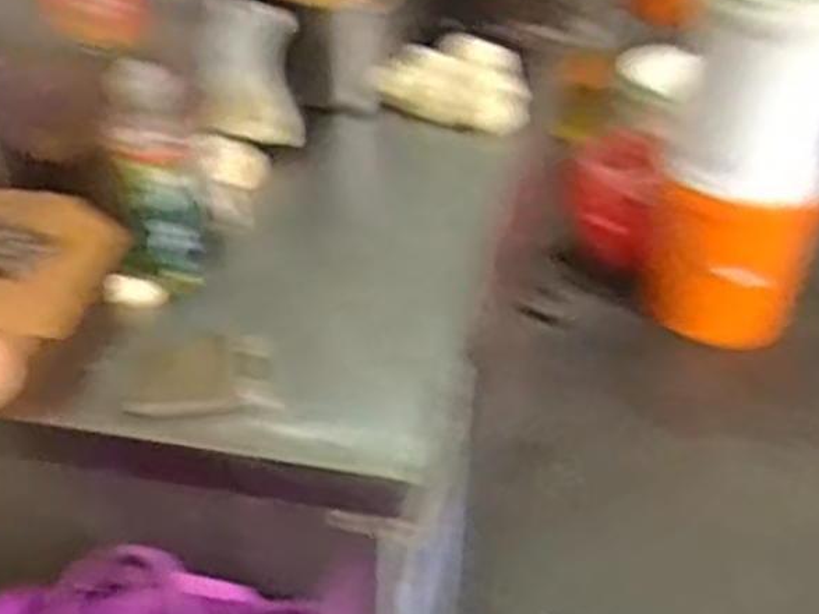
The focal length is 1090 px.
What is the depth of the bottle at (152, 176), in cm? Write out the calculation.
Opposite edges: (140, 59), (176, 294)
Actual size: about 24.4 cm
Apparent size = sqrt((176 - 140)^2 + (294 - 59)^2) = 238 px
Distance from the camera = focal length * actual size / apparent size = 1090 * 24.4 / 238 = 111.7 cm
